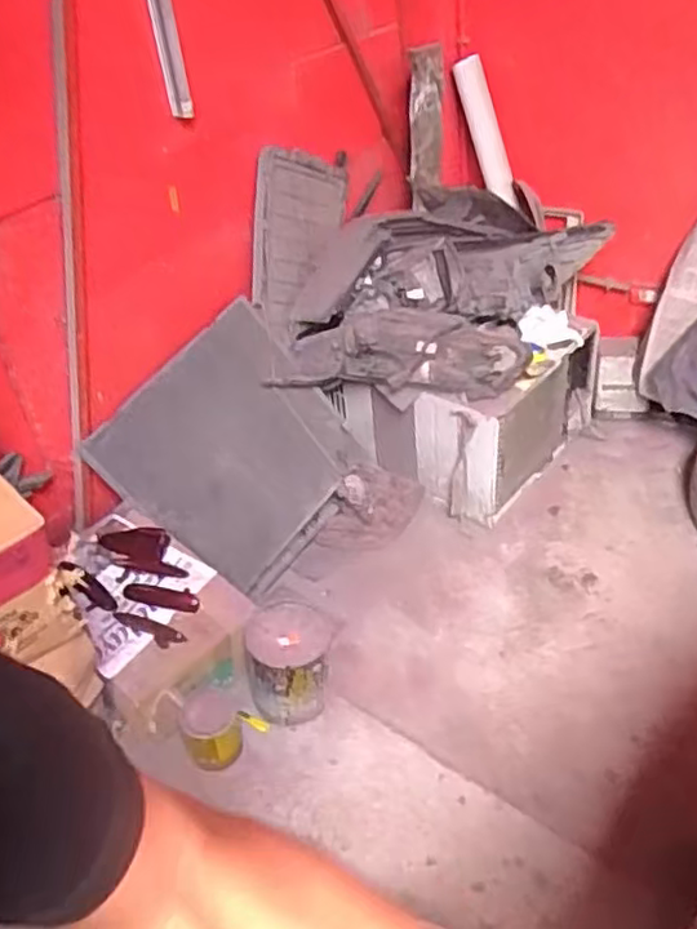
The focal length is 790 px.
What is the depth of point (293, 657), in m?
1.499
